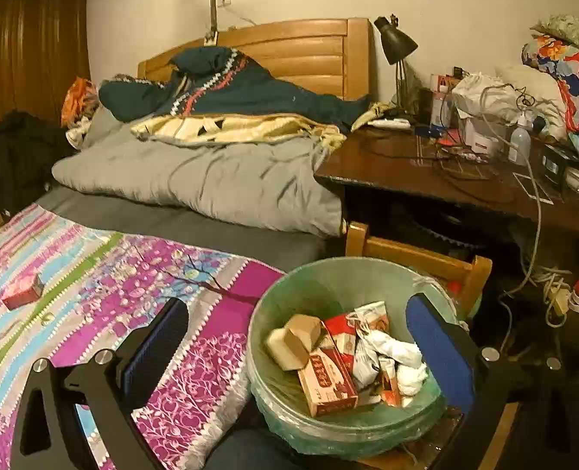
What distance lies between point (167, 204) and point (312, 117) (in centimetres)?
49.6

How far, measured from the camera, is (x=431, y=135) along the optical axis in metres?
0.733

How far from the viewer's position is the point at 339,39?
0.902 metres

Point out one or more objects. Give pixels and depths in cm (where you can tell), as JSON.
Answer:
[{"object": "bin", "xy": [272, 313], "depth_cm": 33.3}, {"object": "bedspread", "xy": [132, 270], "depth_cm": 46.4}, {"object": "red box", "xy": [23, 291]}]

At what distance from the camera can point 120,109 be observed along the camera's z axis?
109.9 cm

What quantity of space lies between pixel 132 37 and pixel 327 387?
2206 mm

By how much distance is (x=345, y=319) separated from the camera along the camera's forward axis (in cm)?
36.6

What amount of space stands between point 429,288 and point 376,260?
8.6 cm

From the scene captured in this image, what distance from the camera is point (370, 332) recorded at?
33.2cm

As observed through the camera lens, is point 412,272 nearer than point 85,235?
Yes

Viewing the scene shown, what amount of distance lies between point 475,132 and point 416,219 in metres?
0.325

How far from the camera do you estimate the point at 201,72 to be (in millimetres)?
998

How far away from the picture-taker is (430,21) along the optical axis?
2.399ft

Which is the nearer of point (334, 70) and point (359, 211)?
point (359, 211)

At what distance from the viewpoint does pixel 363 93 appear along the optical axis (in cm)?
97.2

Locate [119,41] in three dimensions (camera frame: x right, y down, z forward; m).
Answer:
(-1.318, -1.451, 1.285)

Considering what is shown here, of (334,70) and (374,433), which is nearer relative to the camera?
(374,433)

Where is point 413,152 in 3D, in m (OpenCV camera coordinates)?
(0.317, -0.209, 0.600)
